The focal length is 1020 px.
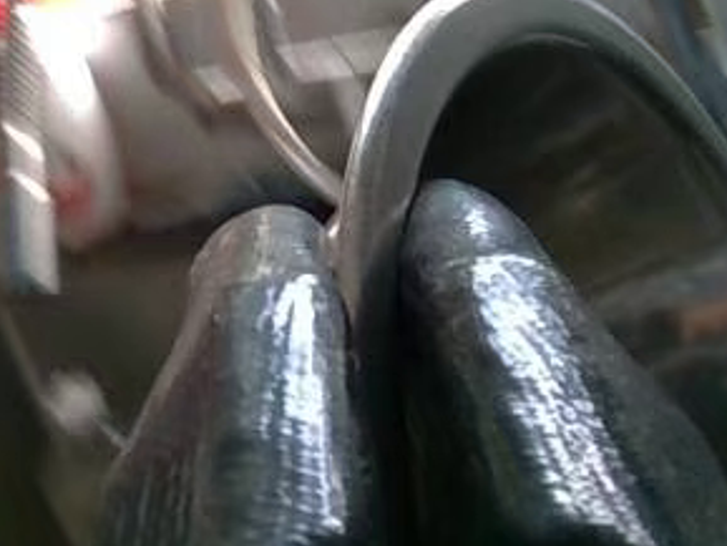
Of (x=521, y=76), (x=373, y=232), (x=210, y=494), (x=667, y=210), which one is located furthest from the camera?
(x=667, y=210)

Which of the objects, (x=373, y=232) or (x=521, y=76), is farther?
(x=521, y=76)

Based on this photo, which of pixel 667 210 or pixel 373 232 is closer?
pixel 373 232

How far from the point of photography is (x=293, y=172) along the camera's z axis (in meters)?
0.54

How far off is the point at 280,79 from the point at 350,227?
418 mm

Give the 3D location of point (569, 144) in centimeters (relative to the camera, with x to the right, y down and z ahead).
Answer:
(3.0, -1.9, 15.4)

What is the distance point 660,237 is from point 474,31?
0.235ft

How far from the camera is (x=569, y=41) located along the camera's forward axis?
0.447ft

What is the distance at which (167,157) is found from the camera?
58.3 centimetres

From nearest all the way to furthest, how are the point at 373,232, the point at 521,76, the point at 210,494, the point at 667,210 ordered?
the point at 210,494, the point at 373,232, the point at 521,76, the point at 667,210

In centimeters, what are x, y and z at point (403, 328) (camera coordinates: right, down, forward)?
(0.3, 0.4, 8.2)

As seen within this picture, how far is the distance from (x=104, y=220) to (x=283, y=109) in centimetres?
14.8

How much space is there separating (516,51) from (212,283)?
6.5 cm

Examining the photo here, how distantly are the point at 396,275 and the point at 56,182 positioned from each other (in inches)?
20.98

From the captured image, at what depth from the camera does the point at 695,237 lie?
0.574 feet

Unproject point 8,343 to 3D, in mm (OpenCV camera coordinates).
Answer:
(-216, 43, 591)

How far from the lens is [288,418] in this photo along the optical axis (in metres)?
0.06

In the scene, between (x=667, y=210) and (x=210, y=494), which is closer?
(x=210, y=494)

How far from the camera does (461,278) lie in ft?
0.25

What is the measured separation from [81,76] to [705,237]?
46.9 centimetres

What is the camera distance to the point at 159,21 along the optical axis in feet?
1.90

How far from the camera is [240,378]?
0.06 m

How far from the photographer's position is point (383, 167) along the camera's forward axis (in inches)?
3.63
